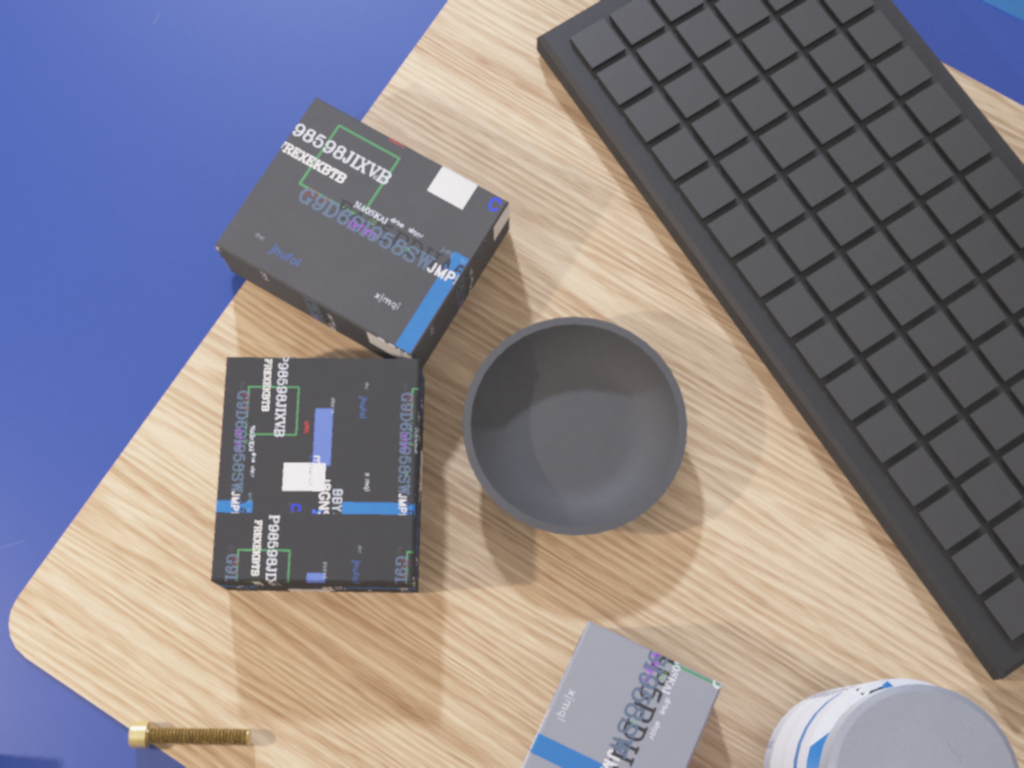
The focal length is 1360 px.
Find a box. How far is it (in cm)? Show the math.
Position in the image: (320, 475)
Endpoints: (314, 591), (321, 358)
Span in pixels = sqrt((321 - 314)^2 + (591 - 358)^2) = 233 px
True span ≈ 8.3 cm
Distance from the camera = focal length * true span / span in pixels = 1360 * 8.3 / 233 = 48.4 cm
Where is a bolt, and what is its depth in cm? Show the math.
Position in the image: (184, 735)
Endpoints: (128, 735), (250, 735)
Span in pixels = 250 - 128 = 122 px
True span ≈ 4.3 cm
Distance from the camera = focal length * true span / span in pixels = 1360 * 4.3 / 122 = 47.9 cm
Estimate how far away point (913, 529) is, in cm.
49.2
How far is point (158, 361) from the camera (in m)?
0.525
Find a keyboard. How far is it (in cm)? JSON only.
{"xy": [844, 253], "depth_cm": 52.0}
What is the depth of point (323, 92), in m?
0.554
